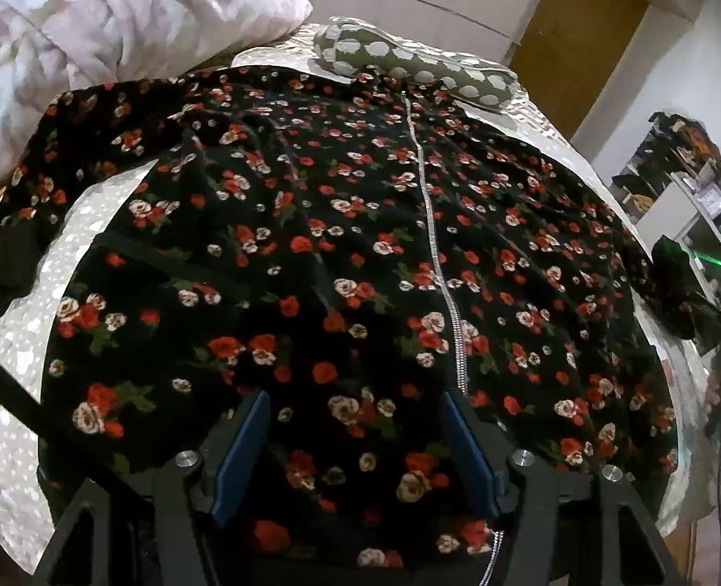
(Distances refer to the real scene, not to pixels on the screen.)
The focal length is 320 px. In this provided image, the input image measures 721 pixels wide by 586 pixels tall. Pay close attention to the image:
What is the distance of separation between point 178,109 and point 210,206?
0.185 m

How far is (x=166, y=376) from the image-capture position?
0.399 ft

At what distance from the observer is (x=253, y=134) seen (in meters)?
0.257

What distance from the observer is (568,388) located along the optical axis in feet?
0.602

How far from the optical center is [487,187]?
0.326 m

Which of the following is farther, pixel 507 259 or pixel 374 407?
pixel 507 259

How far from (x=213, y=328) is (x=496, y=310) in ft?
0.614

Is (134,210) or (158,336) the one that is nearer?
(158,336)

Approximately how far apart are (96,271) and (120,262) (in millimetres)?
15

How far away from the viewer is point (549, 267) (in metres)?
0.270

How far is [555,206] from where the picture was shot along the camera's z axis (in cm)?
35.0

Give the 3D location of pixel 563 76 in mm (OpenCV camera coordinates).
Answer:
(1794, -1947, 1961)

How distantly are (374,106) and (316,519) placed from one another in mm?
465

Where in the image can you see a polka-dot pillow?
(411, 63)

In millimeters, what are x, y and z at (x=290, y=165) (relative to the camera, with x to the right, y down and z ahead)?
(-58, -107, 252)

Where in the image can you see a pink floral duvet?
(70, 48)

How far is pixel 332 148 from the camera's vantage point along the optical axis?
0.982ft

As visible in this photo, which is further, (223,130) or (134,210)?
(223,130)

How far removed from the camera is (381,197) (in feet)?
0.878
